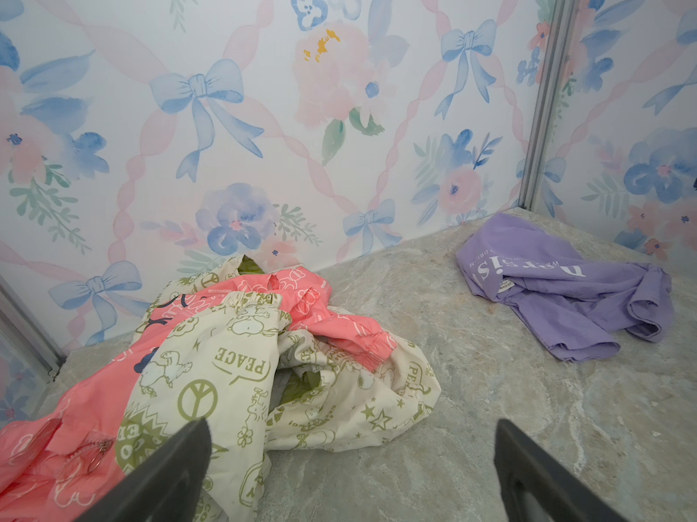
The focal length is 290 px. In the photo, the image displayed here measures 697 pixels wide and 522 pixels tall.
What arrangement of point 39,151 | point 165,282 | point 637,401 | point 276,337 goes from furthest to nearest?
point 165,282
point 39,151
point 637,401
point 276,337

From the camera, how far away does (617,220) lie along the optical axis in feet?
2.272

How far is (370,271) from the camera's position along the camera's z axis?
658mm

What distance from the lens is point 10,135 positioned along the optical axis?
430mm

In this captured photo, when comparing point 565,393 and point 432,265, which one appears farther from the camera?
point 432,265

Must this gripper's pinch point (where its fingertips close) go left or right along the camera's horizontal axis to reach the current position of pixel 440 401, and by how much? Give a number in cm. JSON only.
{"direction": "right", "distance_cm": 12.2}

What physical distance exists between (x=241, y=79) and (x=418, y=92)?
36.7 cm

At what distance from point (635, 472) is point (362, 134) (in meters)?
0.628

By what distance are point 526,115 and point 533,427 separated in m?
0.739

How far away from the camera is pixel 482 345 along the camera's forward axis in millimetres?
453

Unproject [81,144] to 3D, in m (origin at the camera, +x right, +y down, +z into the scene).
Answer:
(-0.419, -0.171, 0.464)

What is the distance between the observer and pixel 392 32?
57.7cm

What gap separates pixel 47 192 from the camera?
0.470 metres

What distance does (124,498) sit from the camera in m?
0.062

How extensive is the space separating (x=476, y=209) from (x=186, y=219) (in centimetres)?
73.7

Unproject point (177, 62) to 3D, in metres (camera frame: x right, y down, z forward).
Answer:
(-0.272, -0.295, 0.473)

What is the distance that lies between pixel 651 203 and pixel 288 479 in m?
0.854

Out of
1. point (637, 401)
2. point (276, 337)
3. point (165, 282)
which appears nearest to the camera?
point (276, 337)

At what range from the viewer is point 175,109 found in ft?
1.619

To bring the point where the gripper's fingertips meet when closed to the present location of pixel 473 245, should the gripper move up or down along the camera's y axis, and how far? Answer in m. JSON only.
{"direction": "up", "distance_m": 0.082}

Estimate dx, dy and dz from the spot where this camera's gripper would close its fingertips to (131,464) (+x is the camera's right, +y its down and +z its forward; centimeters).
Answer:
(-17.3, 9.9, 13.7)

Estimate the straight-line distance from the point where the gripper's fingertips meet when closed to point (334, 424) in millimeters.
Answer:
255

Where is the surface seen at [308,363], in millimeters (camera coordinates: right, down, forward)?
(-54, 129, 391)

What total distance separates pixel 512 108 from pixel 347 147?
0.457m

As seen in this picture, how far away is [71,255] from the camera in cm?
51.4

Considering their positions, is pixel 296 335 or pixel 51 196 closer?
pixel 296 335

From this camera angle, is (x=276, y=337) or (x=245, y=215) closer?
(x=276, y=337)
